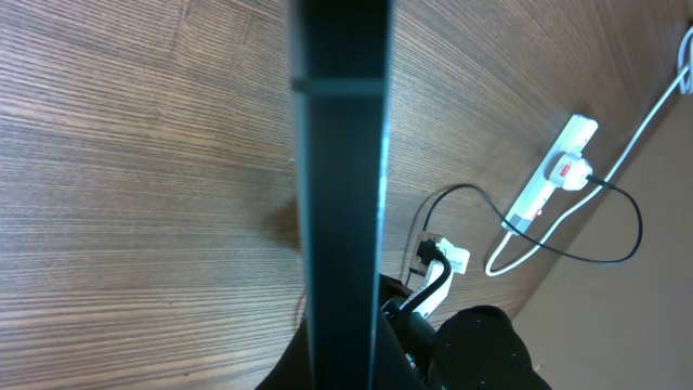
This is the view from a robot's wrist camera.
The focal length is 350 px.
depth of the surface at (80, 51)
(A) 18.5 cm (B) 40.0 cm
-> (A) 18.5 cm
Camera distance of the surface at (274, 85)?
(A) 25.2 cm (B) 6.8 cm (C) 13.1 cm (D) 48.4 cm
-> (A) 25.2 cm
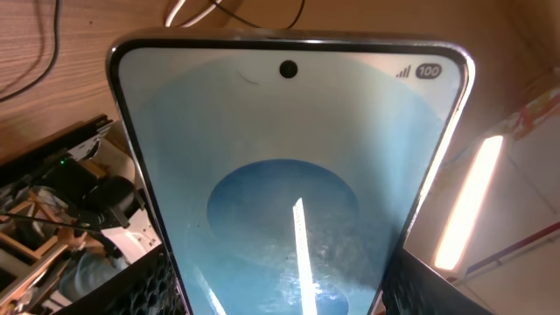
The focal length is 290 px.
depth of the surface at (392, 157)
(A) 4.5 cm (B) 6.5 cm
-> (B) 6.5 cm
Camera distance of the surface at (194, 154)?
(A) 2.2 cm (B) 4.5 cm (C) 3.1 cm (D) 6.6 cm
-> (D) 6.6 cm
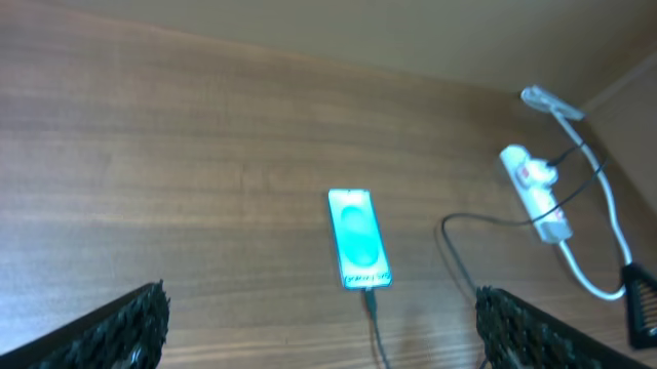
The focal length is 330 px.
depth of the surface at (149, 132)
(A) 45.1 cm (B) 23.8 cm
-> (A) 45.1 cm
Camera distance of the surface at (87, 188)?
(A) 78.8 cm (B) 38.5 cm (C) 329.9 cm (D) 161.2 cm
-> (B) 38.5 cm
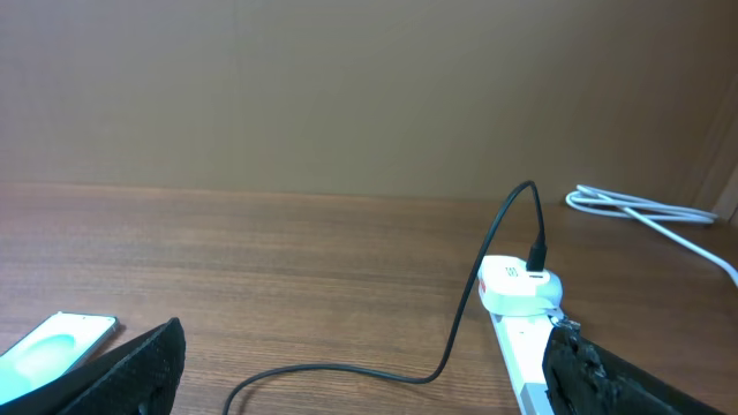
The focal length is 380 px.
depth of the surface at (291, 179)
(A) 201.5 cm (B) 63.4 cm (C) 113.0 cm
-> (B) 63.4 cm
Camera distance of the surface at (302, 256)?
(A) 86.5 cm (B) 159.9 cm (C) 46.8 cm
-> (C) 46.8 cm
